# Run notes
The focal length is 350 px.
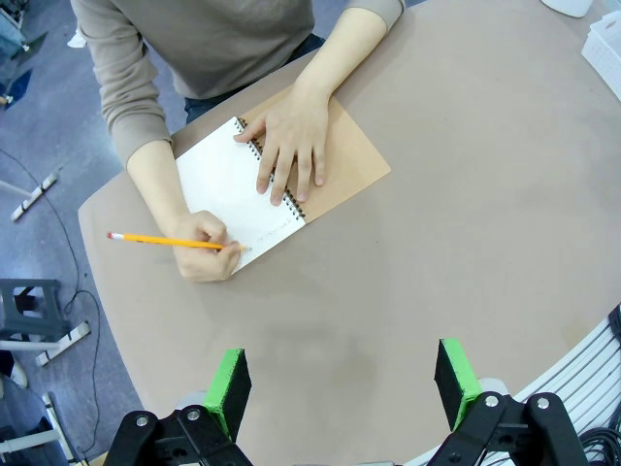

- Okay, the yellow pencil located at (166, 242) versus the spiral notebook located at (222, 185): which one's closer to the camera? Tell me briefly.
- It's the yellow pencil.
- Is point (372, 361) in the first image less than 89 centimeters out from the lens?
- Yes.
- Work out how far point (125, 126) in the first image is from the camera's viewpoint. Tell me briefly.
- Somewhere near 47.0 centimeters.
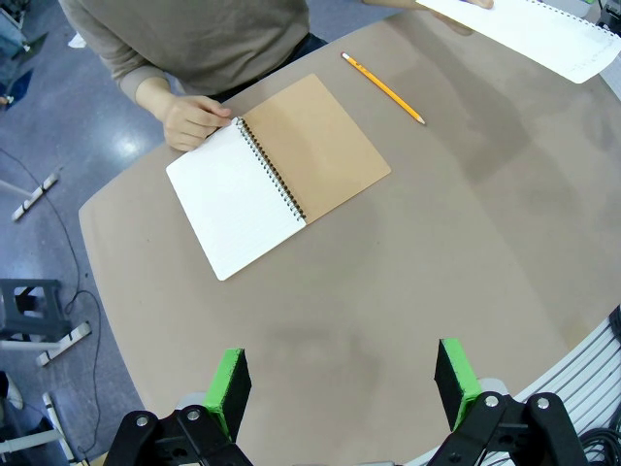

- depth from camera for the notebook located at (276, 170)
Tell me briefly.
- About 48.9 centimeters from the camera.
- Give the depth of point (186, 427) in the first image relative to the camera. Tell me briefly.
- Close to 8.9 centimeters.
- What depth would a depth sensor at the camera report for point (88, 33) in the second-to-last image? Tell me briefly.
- Depth: 39.8 centimeters.
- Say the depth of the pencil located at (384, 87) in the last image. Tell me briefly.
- Depth: 47.9 centimeters.
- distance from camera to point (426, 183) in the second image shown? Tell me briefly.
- I'd say 44.9 centimeters.
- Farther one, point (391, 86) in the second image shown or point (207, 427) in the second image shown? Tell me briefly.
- Point (391, 86) in the second image shown is farther.
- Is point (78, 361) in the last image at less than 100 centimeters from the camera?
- No.
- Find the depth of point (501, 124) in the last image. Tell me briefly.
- That's 44.6 centimeters.
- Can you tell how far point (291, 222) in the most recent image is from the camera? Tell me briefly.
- 46.7 centimeters from the camera.
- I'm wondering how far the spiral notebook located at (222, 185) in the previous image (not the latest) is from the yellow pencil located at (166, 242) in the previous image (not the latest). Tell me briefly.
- ~13.5 centimeters
